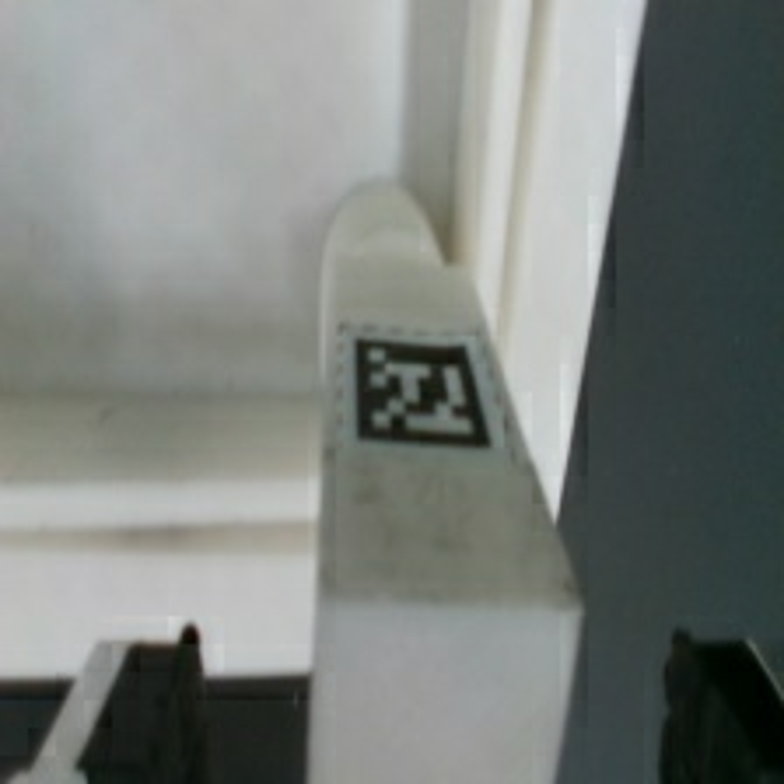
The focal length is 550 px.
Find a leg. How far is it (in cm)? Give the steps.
Location: (439, 526)
Edge pixels: (322, 482), (539, 487)
Size in pixels = √((539 − 322)² + (487 − 482)²) = 217 px
Real size ≈ 3.1 cm
Depth = focal length × real size / size in pixels = 550 × 3.1 / 217 = 7.9 cm
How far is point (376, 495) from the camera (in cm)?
7.6
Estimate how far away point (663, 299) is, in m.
0.172
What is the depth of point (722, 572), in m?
0.208
